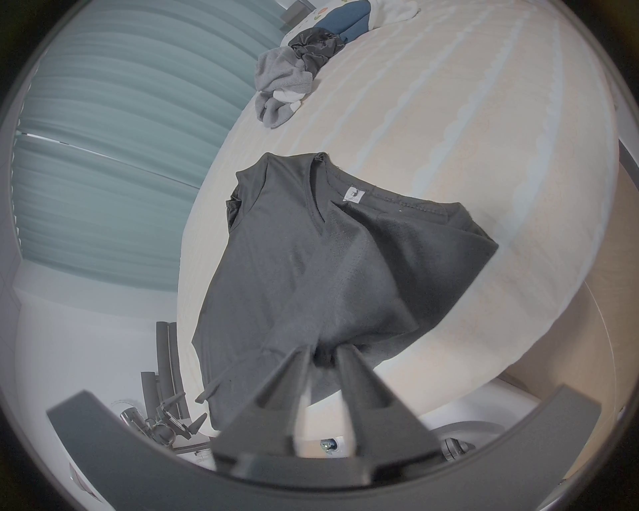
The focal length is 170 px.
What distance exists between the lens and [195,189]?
1369 mm

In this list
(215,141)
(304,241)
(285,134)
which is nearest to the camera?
(304,241)

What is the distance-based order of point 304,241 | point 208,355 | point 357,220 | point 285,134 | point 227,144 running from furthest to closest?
point 227,144 → point 208,355 → point 285,134 → point 304,241 → point 357,220

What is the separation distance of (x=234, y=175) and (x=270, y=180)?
0.275 meters

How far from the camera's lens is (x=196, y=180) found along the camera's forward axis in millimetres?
1316

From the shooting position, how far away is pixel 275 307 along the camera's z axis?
0.212 m

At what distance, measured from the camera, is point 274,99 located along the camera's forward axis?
1.065 feet

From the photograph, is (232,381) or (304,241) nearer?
(304,241)

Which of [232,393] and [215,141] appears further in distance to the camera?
[215,141]

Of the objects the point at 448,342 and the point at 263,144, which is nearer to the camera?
the point at 448,342

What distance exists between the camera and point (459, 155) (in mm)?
104

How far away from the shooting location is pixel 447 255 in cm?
9.6

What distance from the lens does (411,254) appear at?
108 mm

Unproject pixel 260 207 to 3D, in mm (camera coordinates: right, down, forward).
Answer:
(-104, -86, 287)

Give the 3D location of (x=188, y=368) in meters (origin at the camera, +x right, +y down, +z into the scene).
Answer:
(-0.519, 0.447, 0.505)

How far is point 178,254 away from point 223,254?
2.063 m

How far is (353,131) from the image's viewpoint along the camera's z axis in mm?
185

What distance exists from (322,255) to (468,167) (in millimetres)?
147

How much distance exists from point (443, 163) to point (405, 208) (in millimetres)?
53

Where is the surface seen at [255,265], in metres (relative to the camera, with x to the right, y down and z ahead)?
(-0.100, 0.015, 0.261)

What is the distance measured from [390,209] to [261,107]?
1.578 feet

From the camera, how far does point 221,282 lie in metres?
0.346

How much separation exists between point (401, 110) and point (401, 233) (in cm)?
15.4
